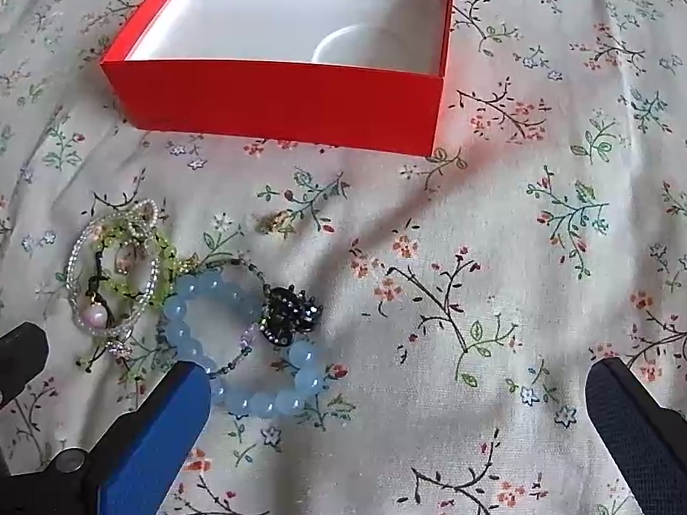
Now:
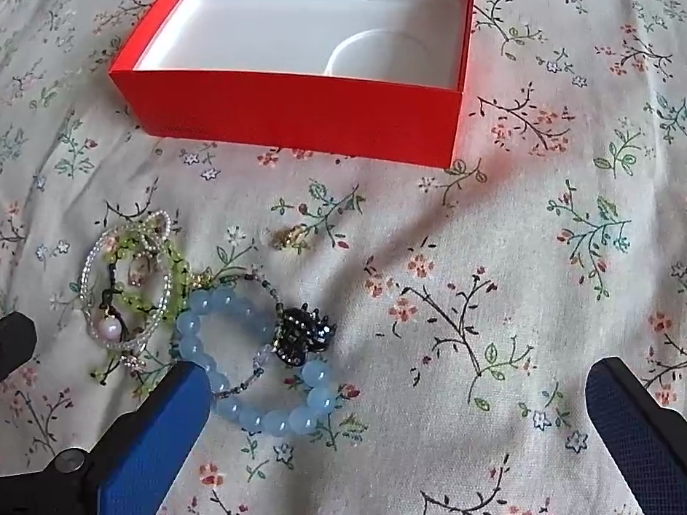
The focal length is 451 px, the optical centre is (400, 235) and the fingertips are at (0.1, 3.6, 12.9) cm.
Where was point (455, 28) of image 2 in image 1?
[435, 23]
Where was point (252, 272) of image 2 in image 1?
[238, 256]
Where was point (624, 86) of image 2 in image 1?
[598, 80]
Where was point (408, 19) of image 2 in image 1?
[389, 16]
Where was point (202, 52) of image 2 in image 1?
[190, 45]
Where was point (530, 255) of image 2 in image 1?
[511, 236]
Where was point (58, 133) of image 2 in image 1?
[46, 128]
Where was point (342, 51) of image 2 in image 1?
[326, 45]
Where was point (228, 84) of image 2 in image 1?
[217, 73]
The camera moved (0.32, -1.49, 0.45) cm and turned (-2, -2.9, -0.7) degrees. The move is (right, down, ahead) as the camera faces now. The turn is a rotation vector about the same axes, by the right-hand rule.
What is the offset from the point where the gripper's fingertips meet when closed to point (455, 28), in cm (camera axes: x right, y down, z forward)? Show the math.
Match in image 1: (435, 23)
Lens distortion: too large to triangulate
Depth ≈ 20.9 cm
Right of the camera ≈ 2.8 cm
Down from the camera ≈ -10.4 cm
From the fingertips = (right, down, depth) - fingertips = (2.8, -10.4, 20.9) - (0.1, 3.6, 12.9) = (2.7, -14.0, 8.0) cm
Would the fingertips close on that exact spot? no
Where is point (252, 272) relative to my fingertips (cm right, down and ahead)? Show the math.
Match in image 1: (238, 256)
Lens distortion: small
Without the rotation = (238, 256) rotated by (2, 2.9, 0.7) degrees = (263, 238)
Disparity in y = 238 - 272 = -34 px
Pixels from centre = 238 - 235 = 3 px
Depth = (focal length * move down - pixels from centre * move ahead) / disparity = (451 * (-1.49) - 3 * 0.45) / (-34) = (-671.99 - 1.35) / (-34) = -673.34 / (-34) = 19.8 cm
Right of the camera ≈ -6.8 cm
Down from the camera ≈ 1.7 cm
From the fingertips = (right, down, depth) - fingertips = (-6.8, 1.7, 19.8) - (0.1, 3.6, 12.9) = (-6.9, -1.9, 6.9) cm
Would the fingertips close on that exact spot? no
